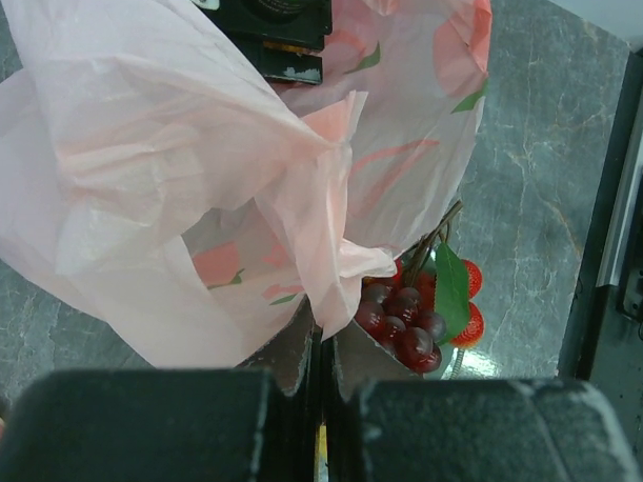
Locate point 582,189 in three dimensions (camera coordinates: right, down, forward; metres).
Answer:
(0.302, -0.059, 0.469)

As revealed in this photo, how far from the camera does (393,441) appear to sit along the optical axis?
0.099 feet

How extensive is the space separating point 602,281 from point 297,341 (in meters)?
0.47

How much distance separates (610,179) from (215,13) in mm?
473

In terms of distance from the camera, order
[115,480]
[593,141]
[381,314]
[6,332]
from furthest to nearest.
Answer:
[593,141] > [6,332] > [381,314] > [115,480]

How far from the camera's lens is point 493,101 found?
47.8cm

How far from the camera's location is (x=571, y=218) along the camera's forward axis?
457 millimetres

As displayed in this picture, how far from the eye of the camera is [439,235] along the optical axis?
34.9 cm

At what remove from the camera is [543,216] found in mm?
451

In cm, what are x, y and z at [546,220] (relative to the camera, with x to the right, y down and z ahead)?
(25.0, -2.3, 45.1)

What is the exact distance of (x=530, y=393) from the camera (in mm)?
32

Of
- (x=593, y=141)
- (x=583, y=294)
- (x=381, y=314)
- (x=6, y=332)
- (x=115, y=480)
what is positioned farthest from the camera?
(x=593, y=141)

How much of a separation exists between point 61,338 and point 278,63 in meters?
0.28

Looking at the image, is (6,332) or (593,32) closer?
(6,332)

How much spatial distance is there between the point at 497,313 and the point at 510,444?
0.42 meters

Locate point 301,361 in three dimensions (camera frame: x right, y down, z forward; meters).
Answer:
(-0.004, 0.025, 0.084)

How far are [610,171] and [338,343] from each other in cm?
53.2

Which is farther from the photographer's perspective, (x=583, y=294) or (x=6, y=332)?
(x=583, y=294)

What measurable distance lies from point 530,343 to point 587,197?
0.623ft

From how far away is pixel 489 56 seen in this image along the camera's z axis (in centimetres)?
49.4

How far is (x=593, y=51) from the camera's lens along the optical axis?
0.53 metres

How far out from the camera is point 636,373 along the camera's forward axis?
419 millimetres

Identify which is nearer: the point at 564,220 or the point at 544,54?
the point at 564,220
